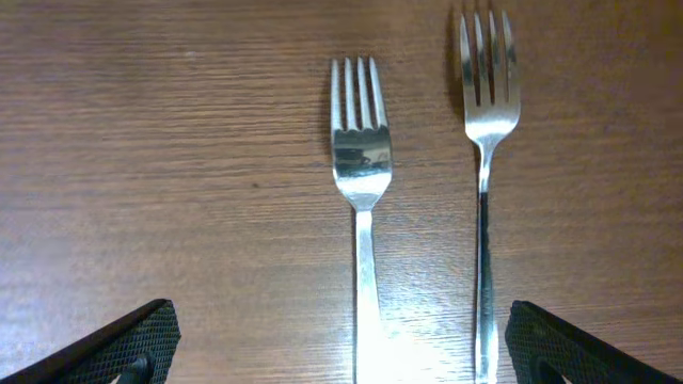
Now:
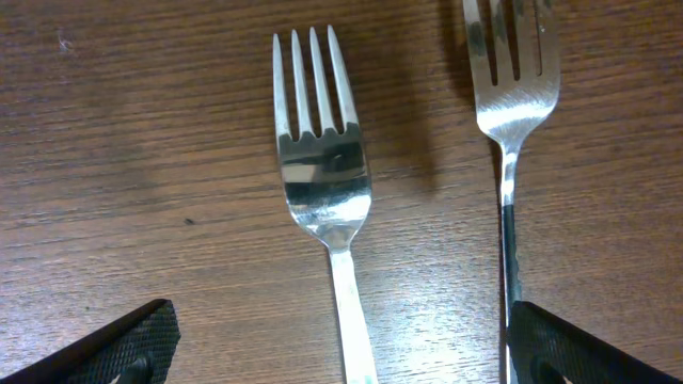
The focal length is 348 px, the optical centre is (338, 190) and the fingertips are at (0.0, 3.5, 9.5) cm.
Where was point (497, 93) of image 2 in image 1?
[480, 112]
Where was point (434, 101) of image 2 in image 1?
[437, 114]
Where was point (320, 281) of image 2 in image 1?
[345, 240]
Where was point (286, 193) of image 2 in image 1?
[335, 170]
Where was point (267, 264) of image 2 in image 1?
[308, 222]
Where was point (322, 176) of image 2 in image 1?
[361, 160]
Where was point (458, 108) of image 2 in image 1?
[452, 120]
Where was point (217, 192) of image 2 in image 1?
[278, 165]
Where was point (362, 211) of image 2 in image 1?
[383, 188]
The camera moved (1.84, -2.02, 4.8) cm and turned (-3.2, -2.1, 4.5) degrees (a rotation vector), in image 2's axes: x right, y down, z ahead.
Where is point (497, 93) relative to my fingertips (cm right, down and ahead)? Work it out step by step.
Match in image 1: (480, 112)
Lens distortion: small
With the camera's turn undone = (480, 112) rotated by (3.2, 2.1, -4.5) degrees = (490, 78)
Disparity in y = 78 − 93 = -15 px
Pixels from centre = 78 − 190 = -112 px
Depth = (focal length × move down − pixels from centre × move ahead) ÷ disparity = (348 × (-2.02) − (-112) × 4.8) ÷ (-15) = (-702.96 − (-537.6)) ÷ (-15) = -165.36 ÷ (-15) = 11.0 cm
Right of the camera = (x − centre x) × depth ÷ focal length = (497 − 338) × 11.0 ÷ 348 = 5.0 cm
Down from the camera = (y − centre y) × depth ÷ focal length = (93 − 190) × 11.0 ÷ 348 = -3.1 cm
From the fingertips = (right, down, depth) − fingertips = (5.0, -3.1, 11.0) − (0.0, 3.5, 9.5) = (5.0, -6.6, 1.5) cm
Between the fingers? no
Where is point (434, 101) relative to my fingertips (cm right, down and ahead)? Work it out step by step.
Match in image 1: (437, 114)
Lens distortion: small
With the camera's turn undone = (437, 114) rotated by (3.2, 2.1, -4.5) degrees = (445, 84)
Disparity in y = 84 − 101 = -17 px
Pixels from centre = 84 − 190 = -106 px
Depth = (focal length × move down − pixels from centre × move ahead) ÷ disparity = (348 × (-2.02) − (-106) × 4.8) ÷ (-17) = (-702.96 − (-508.8)) ÷ (-17) = -194.16 ÷ (-17) = 11.4 cm
Right of the camera = (x − centre x) × depth ÷ focal length = (434 − 338) × 11.4 ÷ 348 = 3.1 cm
Down from the camera = (y − centre y) × depth ÷ focal length = (101 − 190) × 11.4 ÷ 348 = -2.9 cm
From the fingertips = (right, down, depth) − fingertips = (3.1, -2.9, 11.4) − (0.0, 3.5, 9.5) = (3.1, -6.4, 1.9) cm
Between the fingers? no
